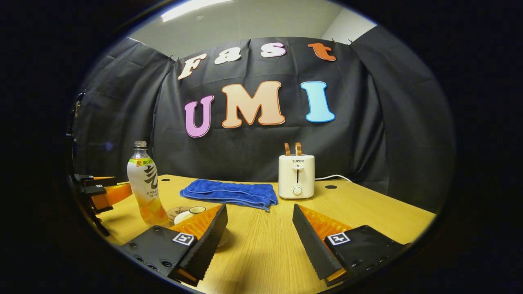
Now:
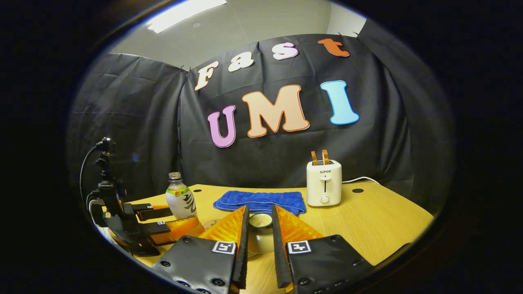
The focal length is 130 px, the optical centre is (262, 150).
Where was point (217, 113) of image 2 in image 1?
[195, 103]
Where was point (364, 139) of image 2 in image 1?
[338, 137]
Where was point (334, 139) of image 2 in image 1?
[308, 136]
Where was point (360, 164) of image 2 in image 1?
[333, 162]
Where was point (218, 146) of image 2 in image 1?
[191, 136]
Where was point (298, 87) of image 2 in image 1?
[278, 84]
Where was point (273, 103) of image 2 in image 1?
[251, 96]
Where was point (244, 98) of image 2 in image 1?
[224, 89]
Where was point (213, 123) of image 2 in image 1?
[189, 112]
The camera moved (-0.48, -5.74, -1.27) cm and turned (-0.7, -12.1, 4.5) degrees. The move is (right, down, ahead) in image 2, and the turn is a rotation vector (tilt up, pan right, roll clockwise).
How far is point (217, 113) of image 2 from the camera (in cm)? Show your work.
In image 1: (195, 103)
Lens distortion: too large to triangulate
Depth by eye: about 93.3 cm
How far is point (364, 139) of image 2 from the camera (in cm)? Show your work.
In image 1: (338, 137)
Lens distortion: too large to triangulate
Depth by eye: about 54.1 cm
